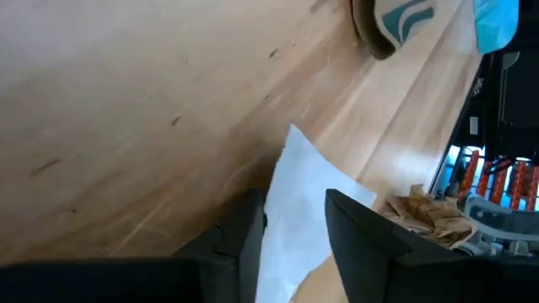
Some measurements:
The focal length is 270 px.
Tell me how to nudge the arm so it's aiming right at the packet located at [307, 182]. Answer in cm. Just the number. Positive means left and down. -0.6, -0.1
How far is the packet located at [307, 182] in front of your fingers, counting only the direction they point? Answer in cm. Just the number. 1.6
